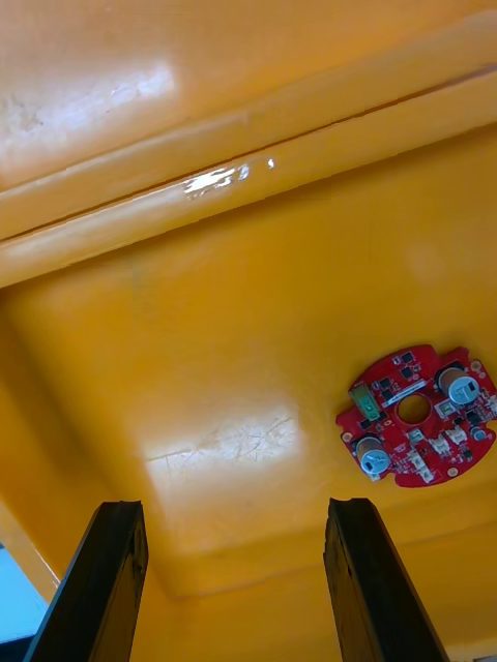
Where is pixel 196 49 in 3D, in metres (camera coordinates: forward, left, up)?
(0.177, 0.019, 0.120)

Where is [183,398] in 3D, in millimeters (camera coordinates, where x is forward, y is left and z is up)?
(242, 33, -46)

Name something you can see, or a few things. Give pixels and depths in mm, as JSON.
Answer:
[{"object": "round red circuit board", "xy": [415, 417], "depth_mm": 244}]

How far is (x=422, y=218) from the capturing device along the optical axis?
0.205 metres

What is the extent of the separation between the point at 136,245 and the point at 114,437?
0.401 ft

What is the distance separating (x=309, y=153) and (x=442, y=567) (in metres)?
0.291

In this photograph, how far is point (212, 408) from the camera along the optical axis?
0.804ft

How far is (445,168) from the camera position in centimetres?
19.6

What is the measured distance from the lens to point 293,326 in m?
0.226

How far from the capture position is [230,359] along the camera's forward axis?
0.233 metres

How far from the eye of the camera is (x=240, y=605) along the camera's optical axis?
0.976 feet

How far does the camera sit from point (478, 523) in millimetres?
285

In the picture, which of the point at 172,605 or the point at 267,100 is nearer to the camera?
the point at 267,100

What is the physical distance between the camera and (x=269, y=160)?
133mm

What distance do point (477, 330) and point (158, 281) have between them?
0.180 meters

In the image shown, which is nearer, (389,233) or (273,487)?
(389,233)

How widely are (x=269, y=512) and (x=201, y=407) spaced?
9.7 cm

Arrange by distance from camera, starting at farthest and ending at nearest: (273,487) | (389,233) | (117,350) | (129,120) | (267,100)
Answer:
(273,487), (117,350), (389,233), (129,120), (267,100)
